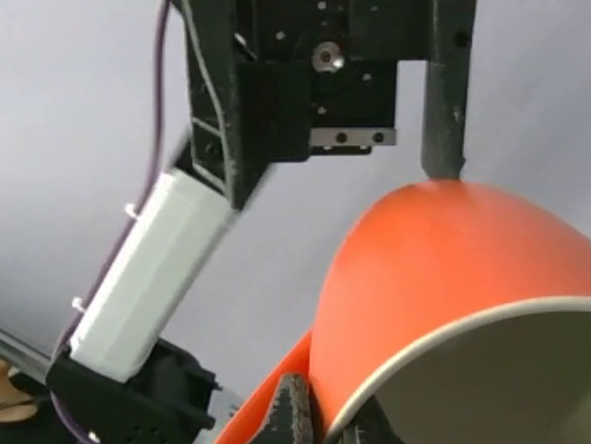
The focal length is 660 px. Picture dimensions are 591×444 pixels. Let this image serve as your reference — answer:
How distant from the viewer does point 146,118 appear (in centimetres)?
78.8

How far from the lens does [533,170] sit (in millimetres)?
815

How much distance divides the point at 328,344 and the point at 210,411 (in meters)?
0.45

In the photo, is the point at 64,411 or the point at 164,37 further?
the point at 164,37

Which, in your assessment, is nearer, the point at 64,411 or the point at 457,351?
the point at 457,351

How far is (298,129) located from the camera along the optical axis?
0.34 meters

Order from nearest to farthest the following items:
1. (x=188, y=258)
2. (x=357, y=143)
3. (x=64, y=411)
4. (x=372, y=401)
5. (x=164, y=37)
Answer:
(x=372, y=401) → (x=357, y=143) → (x=188, y=258) → (x=64, y=411) → (x=164, y=37)

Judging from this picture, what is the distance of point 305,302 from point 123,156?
292mm

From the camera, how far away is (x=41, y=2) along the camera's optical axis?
0.75 meters

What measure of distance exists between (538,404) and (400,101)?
2.152 feet

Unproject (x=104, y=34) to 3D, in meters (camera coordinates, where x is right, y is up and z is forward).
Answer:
(-0.207, 0.203, 0.758)

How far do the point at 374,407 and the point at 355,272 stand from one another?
0.131 ft

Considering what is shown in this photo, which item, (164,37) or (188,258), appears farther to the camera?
(164,37)

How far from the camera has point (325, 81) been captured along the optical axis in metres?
0.35

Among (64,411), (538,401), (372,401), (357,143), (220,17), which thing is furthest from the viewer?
(64,411)

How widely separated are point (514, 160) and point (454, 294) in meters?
0.75

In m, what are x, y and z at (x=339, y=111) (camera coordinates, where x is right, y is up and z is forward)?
(0.024, 0.058, 0.355)

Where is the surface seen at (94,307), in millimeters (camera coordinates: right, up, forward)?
(-146, -63, 484)

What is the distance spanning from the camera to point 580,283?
104 mm

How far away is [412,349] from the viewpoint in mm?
101

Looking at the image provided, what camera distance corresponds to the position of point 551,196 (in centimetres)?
82.5

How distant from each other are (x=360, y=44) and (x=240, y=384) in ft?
2.21

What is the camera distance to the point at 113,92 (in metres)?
0.78
